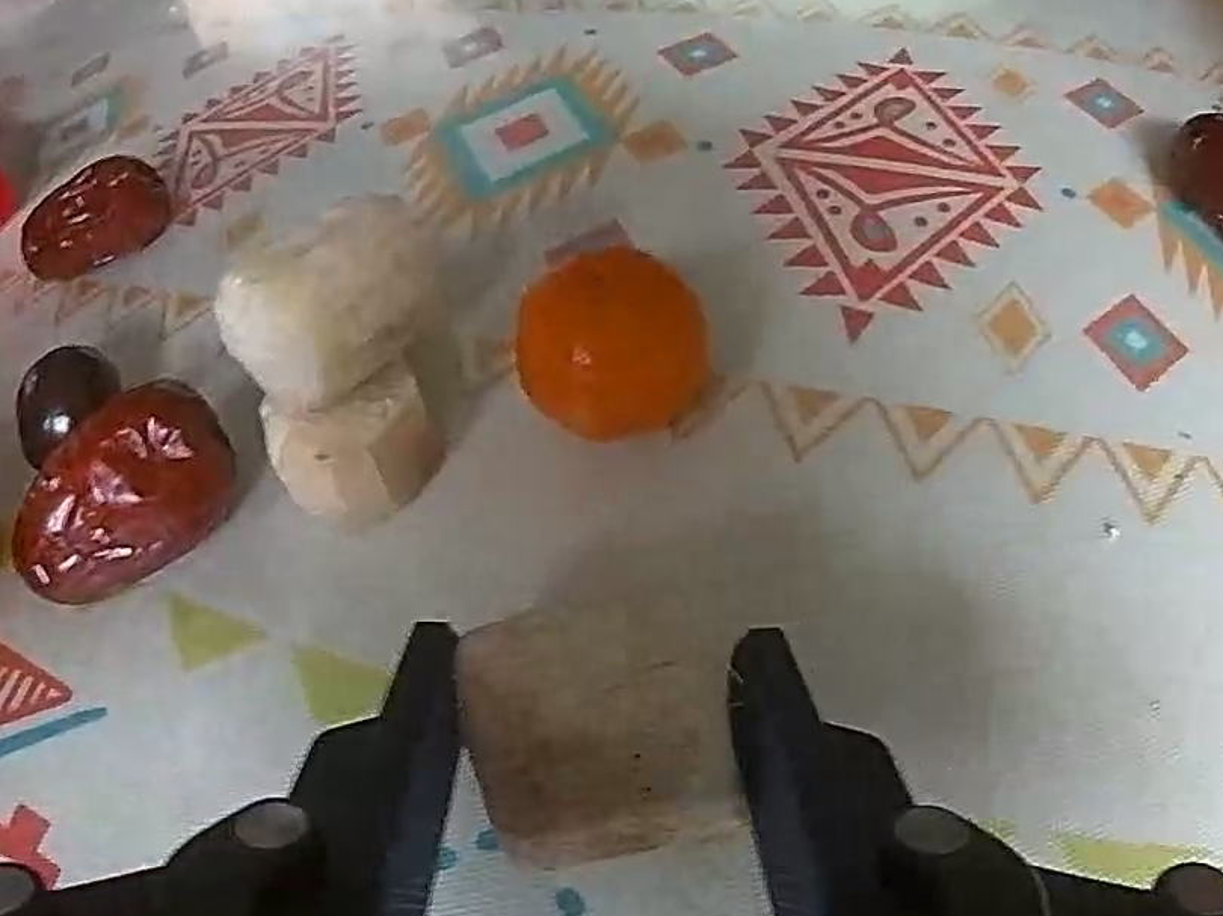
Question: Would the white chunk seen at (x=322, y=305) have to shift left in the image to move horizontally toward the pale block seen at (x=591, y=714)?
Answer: no

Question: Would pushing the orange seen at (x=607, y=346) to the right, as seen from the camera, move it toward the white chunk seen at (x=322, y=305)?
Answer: no

